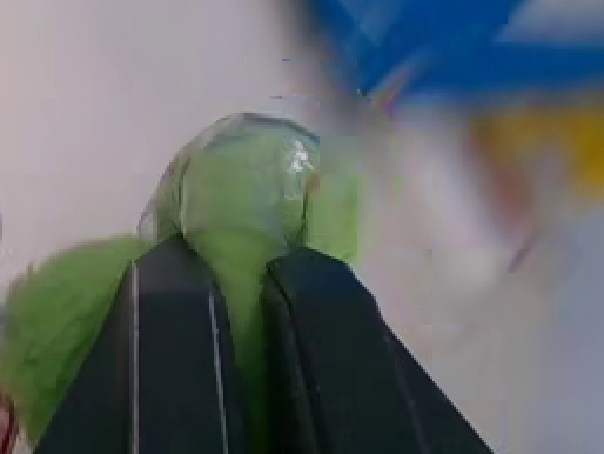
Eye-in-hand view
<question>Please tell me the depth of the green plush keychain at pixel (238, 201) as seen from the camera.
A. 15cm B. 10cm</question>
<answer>B.</answer>
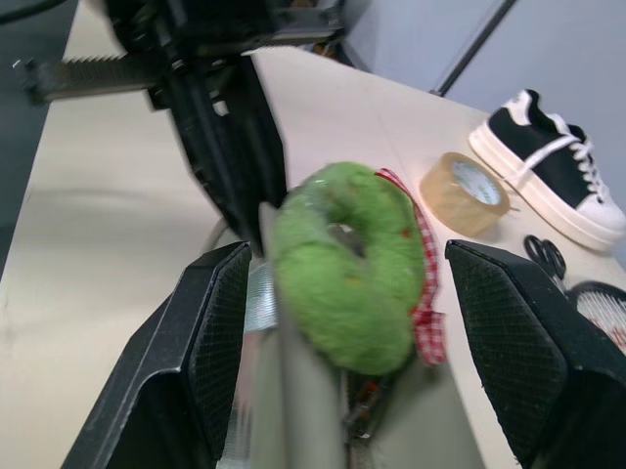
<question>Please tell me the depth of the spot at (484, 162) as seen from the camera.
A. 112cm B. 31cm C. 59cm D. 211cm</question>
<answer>C.</answer>
